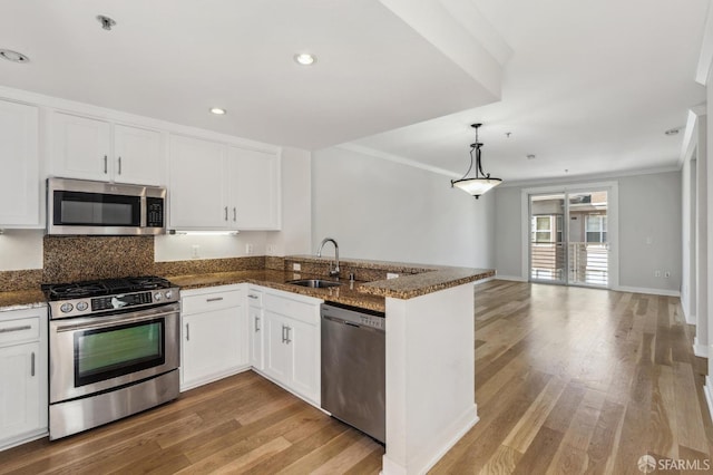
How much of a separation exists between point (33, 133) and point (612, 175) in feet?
30.0

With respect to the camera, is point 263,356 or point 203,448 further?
point 263,356

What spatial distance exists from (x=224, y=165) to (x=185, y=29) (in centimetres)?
181

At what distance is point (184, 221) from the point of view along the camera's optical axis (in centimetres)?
313

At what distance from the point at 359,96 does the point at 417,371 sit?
73.9 inches

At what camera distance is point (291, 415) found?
97.3 inches

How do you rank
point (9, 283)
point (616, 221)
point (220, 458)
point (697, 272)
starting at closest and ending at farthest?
point (220, 458) < point (9, 283) < point (697, 272) < point (616, 221)

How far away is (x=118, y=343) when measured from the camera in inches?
95.5

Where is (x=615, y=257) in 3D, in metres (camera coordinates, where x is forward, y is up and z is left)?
(7.29, -0.42, -5.54)

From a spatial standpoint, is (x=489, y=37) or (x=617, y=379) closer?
(x=489, y=37)

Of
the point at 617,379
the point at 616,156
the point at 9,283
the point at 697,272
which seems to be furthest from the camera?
the point at 616,156

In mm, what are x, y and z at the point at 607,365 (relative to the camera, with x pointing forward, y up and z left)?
(3334, -1248, -2459)

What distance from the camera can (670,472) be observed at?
1.89 metres

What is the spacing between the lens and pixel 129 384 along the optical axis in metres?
2.46

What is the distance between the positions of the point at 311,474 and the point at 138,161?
8.85ft

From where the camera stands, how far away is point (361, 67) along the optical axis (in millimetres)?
2033

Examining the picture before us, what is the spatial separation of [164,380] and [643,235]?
860cm

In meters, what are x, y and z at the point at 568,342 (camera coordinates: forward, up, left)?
(3.98, -1.23, -2.48)

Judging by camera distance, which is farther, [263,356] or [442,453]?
[263,356]

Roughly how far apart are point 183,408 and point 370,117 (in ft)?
8.98

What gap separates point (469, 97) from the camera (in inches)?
95.6

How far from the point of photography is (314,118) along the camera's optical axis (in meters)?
2.92

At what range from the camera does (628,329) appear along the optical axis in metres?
4.49
